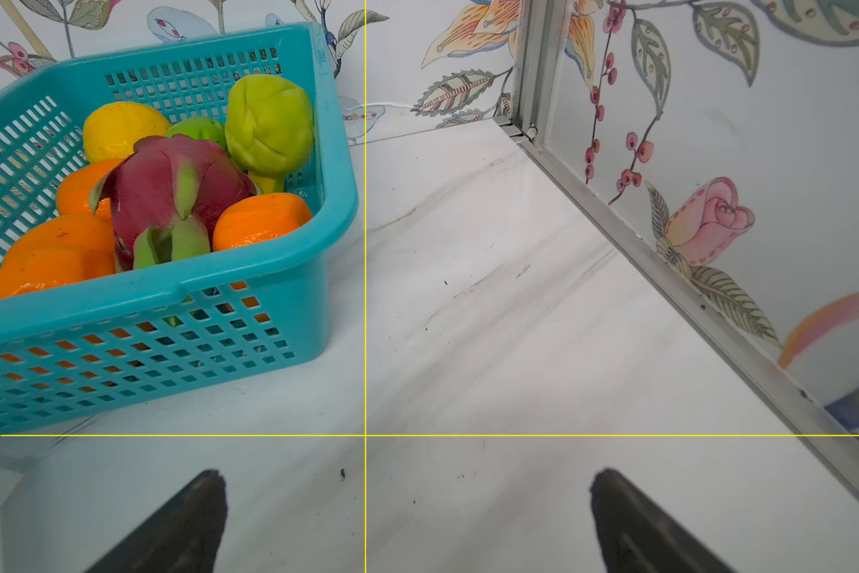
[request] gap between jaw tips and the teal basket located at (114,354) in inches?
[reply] 5.8
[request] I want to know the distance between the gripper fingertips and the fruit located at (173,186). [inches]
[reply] 7.9
